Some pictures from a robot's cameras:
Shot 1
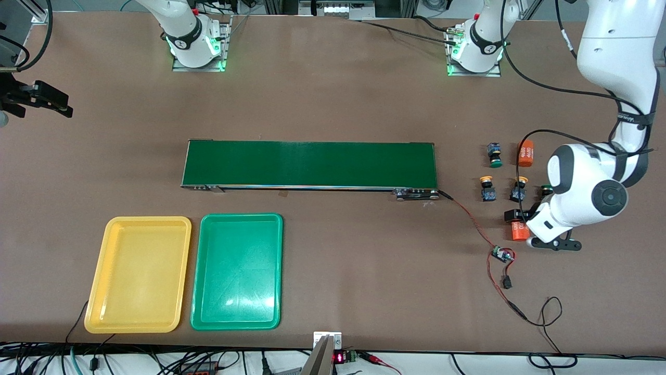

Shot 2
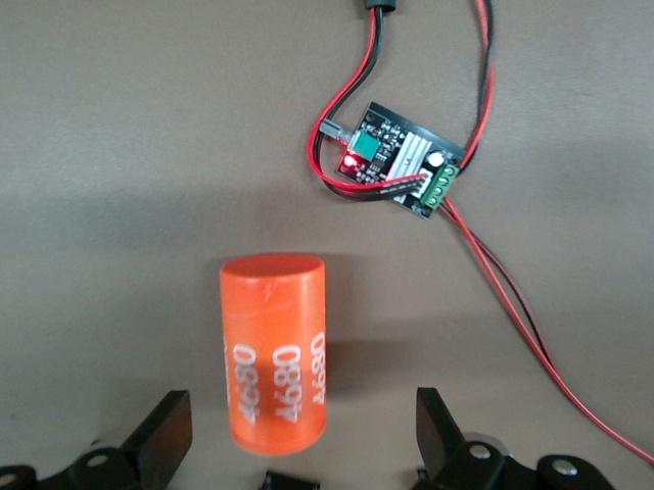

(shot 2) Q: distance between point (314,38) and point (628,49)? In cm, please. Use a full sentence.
The straight-line distance between point (314,38) and point (628,49) is 14.0 cm.

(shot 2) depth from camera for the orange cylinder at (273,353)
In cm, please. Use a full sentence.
From where the picture was taken, the orange cylinder at (273,353) is about 15.7 cm away.

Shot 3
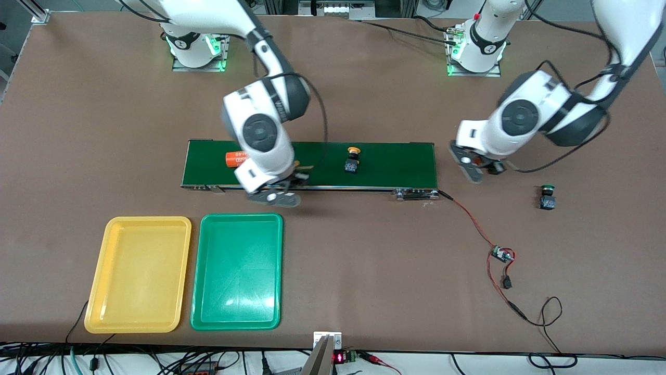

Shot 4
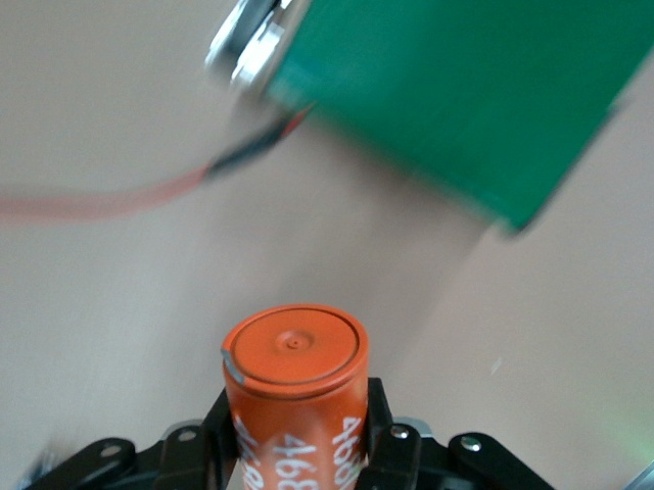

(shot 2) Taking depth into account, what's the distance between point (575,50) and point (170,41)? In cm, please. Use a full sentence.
The distance separating point (575,50) and point (170,41) is roughly 18.4 cm.

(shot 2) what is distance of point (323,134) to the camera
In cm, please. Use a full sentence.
From where the picture was taken, point (323,134) is about 18.4 cm away.

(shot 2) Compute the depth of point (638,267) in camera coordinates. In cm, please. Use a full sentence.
Measured from the camera, point (638,267) is 19.6 cm away.

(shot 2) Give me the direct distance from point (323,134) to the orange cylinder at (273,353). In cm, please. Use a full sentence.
distance from point (323,134) to the orange cylinder at (273,353) is roughly 10.1 cm

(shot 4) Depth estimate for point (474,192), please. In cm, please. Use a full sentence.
The estimated depth of point (474,192) from the camera is 20.3 cm.

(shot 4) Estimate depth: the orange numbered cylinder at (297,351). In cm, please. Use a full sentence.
The picture puts the orange numbered cylinder at (297,351) at a depth of 11.5 cm.

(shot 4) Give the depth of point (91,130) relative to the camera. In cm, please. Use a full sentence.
The distance from the camera to point (91,130) comes out to 24.2 cm.

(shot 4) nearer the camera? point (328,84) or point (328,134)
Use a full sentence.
Of point (328,84) and point (328,134), the lower depth value goes to point (328,84).

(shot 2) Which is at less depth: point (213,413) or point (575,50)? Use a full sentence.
When point (213,413) and point (575,50) are compared by distance to the camera, the closer is point (575,50).

